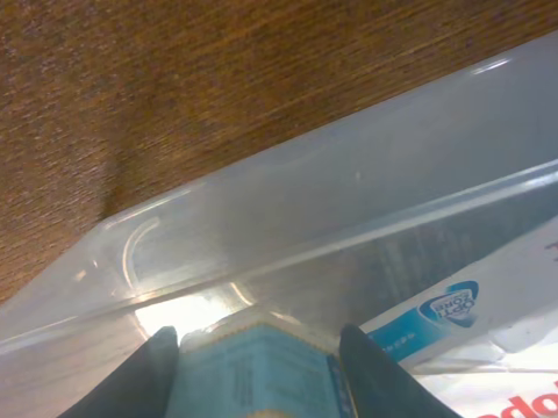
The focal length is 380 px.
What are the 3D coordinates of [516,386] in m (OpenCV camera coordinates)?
(0.056, 0.042, 0.090)

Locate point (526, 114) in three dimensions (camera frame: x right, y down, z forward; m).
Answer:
(0.064, -0.024, 0.099)

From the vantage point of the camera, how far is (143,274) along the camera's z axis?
13.1cm

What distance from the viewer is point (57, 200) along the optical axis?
12.2cm

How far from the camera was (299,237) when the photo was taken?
0.393 feet

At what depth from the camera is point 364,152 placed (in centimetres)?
10.7

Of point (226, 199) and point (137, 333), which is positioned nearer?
point (226, 199)

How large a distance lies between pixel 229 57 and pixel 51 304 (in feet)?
0.376

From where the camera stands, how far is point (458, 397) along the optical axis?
0.311ft

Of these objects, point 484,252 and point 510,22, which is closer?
point 510,22

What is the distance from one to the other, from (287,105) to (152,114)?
0.039 meters

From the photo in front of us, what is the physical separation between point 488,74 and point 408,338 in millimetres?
71

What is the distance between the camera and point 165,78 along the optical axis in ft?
0.335

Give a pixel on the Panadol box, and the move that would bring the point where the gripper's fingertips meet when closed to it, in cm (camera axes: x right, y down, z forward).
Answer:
(522, 347), offset (5.9, -0.2, -0.8)

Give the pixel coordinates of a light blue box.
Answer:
(255, 355)

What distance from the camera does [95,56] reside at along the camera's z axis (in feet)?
0.332

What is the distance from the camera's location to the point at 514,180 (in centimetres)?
10.6

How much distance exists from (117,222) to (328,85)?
0.079 m

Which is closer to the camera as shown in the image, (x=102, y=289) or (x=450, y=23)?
(x=450, y=23)
